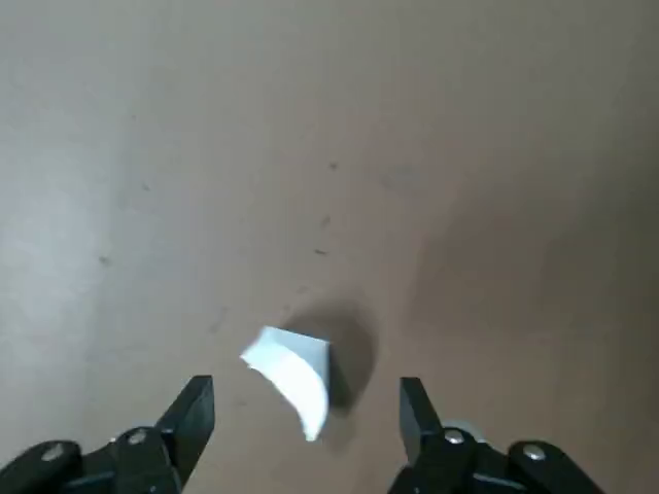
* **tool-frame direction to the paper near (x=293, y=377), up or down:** down
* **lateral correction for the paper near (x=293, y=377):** left
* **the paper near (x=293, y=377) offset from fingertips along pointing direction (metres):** 0.08
